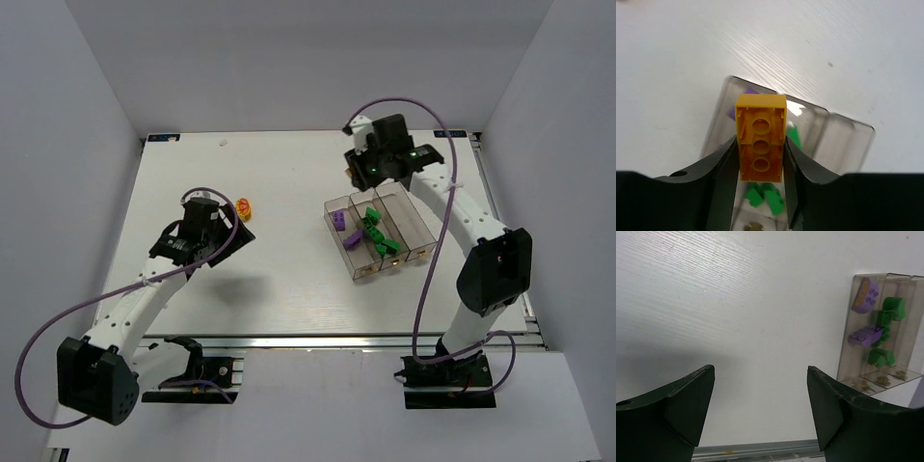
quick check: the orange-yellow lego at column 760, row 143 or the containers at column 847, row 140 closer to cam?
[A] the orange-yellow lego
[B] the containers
[A] the orange-yellow lego
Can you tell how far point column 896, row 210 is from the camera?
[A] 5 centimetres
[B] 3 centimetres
[B] 3 centimetres
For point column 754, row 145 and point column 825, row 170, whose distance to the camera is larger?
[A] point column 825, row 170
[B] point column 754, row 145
[B] point column 754, row 145
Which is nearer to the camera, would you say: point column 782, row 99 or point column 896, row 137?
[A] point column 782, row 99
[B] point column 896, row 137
[A] point column 782, row 99
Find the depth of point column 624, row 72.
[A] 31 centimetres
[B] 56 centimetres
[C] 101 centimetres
[A] 31 centimetres
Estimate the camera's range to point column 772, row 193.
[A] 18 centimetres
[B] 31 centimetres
[B] 31 centimetres
